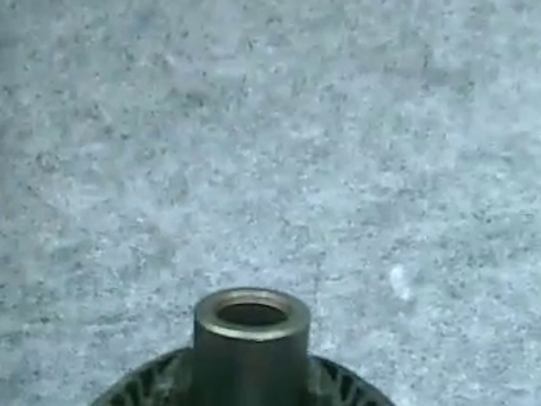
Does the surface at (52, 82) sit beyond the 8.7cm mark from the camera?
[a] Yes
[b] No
a
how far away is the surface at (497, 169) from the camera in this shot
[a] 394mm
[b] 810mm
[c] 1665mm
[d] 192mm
d
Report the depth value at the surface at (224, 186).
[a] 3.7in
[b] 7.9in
b
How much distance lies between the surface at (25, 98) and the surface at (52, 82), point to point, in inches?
0.4in
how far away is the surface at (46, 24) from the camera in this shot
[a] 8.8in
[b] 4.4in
a
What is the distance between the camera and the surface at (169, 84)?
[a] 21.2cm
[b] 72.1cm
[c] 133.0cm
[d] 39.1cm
a
